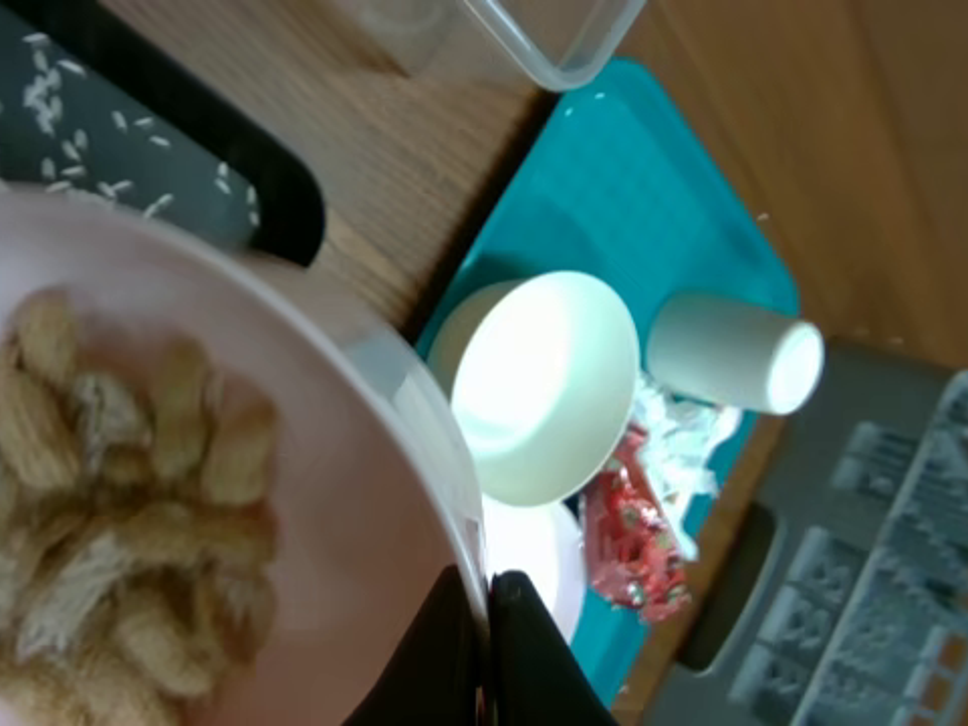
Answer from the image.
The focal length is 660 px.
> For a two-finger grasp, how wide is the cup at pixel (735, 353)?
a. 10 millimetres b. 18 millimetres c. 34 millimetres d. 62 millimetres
d
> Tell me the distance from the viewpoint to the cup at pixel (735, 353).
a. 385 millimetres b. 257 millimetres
a
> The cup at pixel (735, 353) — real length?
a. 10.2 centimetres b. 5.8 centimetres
a
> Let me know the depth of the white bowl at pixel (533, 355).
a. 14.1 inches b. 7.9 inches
a
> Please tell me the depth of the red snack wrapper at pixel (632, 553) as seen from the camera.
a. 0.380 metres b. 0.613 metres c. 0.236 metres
a
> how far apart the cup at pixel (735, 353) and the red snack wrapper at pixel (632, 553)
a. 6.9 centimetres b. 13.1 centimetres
b
